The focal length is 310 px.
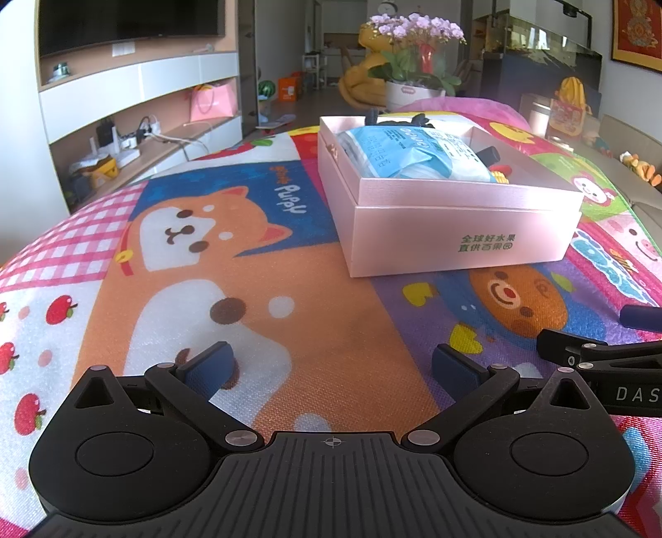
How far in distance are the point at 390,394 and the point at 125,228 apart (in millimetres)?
272

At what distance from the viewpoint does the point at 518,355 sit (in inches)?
6.03

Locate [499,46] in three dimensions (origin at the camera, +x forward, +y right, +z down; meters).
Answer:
(1.585, 1.238, -1.677)

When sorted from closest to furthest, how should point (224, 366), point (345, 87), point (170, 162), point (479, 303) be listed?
point (224, 366), point (479, 303), point (170, 162), point (345, 87)

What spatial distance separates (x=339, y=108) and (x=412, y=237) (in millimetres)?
3433

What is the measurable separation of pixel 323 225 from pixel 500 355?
0.554 feet

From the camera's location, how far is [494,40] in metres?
1.638

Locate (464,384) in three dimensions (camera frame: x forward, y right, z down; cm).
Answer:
(11.1, 5.3, 4.4)

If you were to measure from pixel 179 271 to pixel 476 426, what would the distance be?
21.0cm

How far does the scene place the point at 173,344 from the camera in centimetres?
15.7

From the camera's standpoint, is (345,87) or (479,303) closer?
(479,303)

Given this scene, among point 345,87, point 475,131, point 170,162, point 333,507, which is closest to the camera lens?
point 333,507

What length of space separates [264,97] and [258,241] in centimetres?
278.9

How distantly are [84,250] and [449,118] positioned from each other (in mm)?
656

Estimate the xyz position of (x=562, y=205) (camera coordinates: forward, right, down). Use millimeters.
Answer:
(188, 179, -52)

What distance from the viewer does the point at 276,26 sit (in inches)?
118.64

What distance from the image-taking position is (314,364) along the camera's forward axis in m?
0.153

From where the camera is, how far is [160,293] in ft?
0.622

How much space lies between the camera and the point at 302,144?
414 millimetres

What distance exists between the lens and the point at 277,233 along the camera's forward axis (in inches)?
9.68

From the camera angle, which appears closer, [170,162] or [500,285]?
[500,285]

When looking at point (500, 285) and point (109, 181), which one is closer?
point (500, 285)

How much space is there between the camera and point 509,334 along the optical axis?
16.6 centimetres
